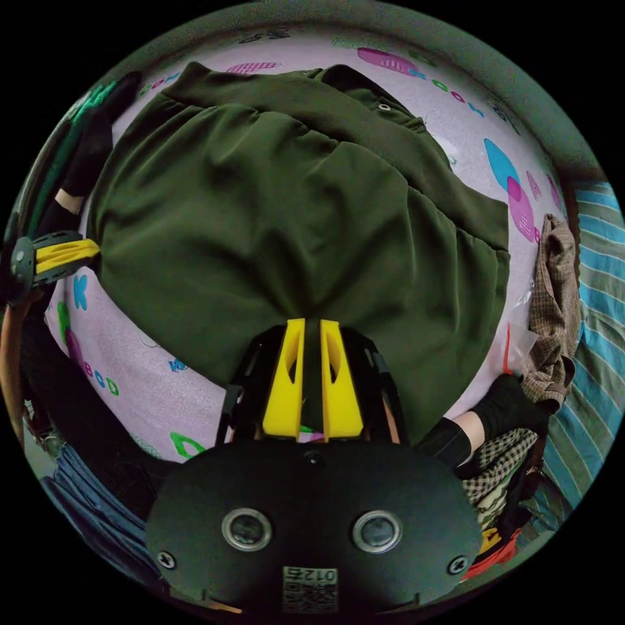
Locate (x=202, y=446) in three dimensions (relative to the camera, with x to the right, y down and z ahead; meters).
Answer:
(-0.176, 0.200, 0.213)

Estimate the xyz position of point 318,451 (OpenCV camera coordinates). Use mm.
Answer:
(1, 39, 46)

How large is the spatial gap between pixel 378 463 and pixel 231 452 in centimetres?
4.5

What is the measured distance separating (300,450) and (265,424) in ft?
0.062

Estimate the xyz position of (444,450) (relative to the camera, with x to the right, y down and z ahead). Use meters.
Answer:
(0.177, 0.178, 0.171)

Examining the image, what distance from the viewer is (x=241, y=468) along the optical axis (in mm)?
40

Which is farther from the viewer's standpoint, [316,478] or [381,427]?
[381,427]

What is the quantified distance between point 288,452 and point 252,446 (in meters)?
0.011

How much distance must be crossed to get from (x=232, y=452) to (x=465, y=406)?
0.338m

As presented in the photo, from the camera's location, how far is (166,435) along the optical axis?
20.9 cm

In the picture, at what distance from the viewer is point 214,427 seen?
202 mm

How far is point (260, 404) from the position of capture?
0.066 metres

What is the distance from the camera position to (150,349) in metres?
0.174

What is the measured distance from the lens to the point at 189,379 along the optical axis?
18.4 centimetres

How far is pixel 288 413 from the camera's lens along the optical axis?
64 mm

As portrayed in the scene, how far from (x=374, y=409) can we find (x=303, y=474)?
3.8cm

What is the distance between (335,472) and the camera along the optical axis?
0.041 metres

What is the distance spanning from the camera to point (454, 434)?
0.181 m
